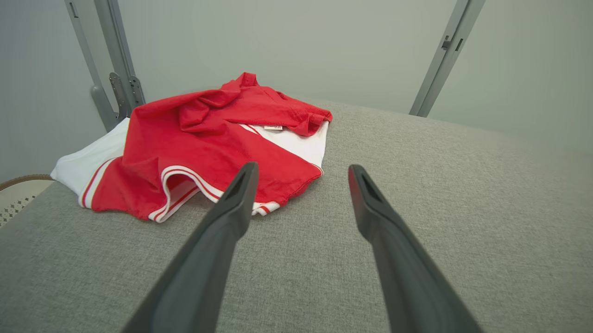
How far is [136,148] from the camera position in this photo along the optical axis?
0.202m

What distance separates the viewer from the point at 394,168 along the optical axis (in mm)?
266

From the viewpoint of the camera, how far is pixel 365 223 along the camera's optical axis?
0.278 feet

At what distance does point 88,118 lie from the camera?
58.7cm

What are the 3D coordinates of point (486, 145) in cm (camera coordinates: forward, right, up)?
(34.4, 30.1, 2.3)

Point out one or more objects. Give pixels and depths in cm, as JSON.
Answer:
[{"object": "garment", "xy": [199, 143], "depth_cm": 23.7}]

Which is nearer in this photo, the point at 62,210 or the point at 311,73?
the point at 62,210

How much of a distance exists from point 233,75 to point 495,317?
656mm

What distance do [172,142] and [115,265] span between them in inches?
4.78

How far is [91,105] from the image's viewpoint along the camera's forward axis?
1.902ft

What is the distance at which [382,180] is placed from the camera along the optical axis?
0.811ft

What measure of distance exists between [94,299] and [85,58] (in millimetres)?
642

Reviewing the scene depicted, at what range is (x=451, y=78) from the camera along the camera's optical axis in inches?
24.32

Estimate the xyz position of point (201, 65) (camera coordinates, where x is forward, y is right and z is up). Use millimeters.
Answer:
(599, -252, 253)

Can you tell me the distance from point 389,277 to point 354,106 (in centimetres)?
38.3

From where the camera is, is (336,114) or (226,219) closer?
(226,219)

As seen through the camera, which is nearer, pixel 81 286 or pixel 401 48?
pixel 81 286

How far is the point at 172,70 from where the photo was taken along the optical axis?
609 millimetres
